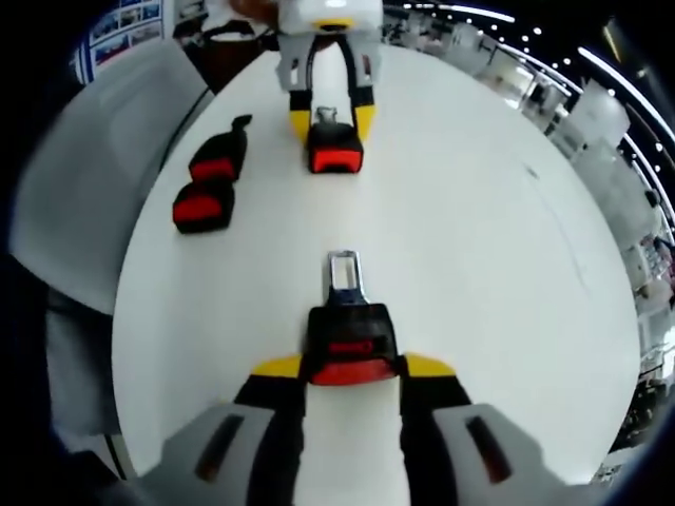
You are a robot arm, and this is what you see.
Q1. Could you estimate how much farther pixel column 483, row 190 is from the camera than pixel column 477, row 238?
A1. around 0.042 m

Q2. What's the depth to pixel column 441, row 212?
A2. around 0.203 m

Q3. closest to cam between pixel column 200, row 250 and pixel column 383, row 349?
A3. pixel column 383, row 349

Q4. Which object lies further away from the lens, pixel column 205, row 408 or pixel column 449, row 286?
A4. pixel column 449, row 286

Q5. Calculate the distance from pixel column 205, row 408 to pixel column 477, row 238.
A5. around 0.272 m

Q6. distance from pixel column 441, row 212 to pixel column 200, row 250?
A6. around 0.221 m

